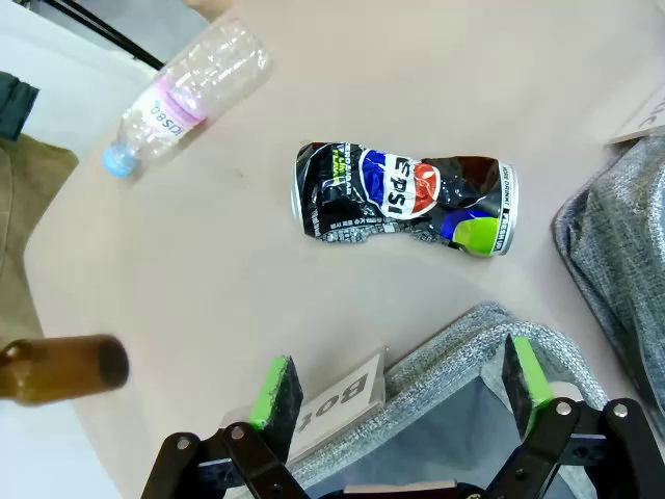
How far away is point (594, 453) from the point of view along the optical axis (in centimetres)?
7.7

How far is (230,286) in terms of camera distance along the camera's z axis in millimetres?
276

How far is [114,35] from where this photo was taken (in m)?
0.962

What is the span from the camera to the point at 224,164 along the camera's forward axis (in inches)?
11.35

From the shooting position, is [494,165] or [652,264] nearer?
[652,264]

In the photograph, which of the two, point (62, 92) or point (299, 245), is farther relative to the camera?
point (62, 92)

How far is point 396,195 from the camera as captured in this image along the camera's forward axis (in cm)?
20.3

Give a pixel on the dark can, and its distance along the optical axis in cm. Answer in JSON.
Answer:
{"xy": [405, 198], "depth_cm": 20.1}

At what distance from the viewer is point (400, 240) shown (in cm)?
24.6

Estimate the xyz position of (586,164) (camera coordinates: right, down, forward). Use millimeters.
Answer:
(177, -63, 216)

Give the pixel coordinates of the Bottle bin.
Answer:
[456, 343]

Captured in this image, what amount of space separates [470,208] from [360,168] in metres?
0.063

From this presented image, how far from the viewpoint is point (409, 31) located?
258 millimetres

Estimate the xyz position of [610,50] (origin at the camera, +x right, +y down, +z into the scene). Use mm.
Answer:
(225, -166, 212)

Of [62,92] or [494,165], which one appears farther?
[62,92]

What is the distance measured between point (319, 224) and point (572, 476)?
9.63 inches

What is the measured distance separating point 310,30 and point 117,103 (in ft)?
4.047

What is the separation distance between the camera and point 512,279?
0.224 m

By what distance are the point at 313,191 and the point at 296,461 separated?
5.70 inches
